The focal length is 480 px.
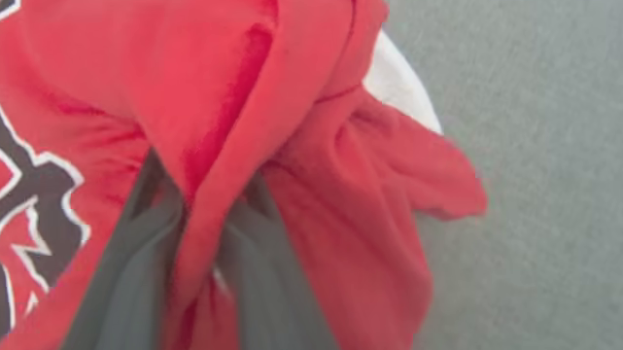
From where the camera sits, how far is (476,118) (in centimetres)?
24.4

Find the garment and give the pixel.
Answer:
[208,66]

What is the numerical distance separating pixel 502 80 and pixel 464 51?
0.024m

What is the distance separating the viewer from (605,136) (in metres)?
0.245

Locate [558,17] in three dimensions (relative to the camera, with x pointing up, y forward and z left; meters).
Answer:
(0.087, 0.277, -0.135)

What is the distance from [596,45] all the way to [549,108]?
0.180 ft

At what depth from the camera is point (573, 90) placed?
10.04 inches

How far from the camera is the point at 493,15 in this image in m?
0.274

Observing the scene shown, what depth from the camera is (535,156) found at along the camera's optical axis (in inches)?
9.38

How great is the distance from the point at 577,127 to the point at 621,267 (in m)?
0.065

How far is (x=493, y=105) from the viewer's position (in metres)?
0.248

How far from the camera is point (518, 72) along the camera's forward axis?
0.846 ft

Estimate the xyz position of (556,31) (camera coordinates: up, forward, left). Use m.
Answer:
(0.078, 0.272, -0.131)

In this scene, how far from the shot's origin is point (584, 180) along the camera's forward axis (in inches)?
9.24
